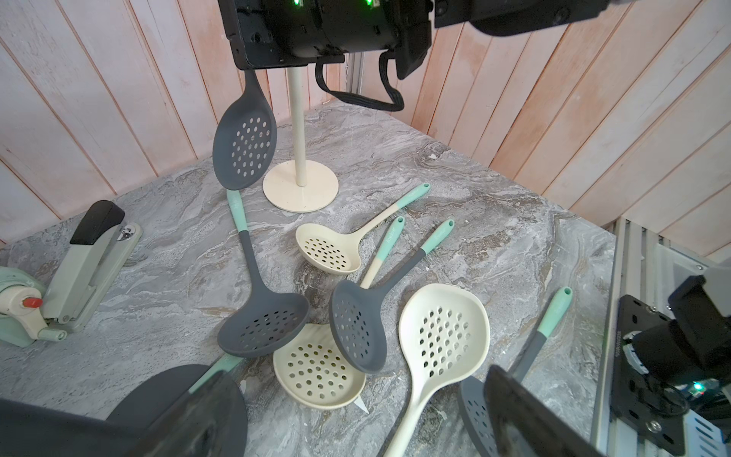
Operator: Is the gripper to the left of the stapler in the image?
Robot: Nope.
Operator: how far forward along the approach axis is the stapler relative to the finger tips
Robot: 15.3 cm.
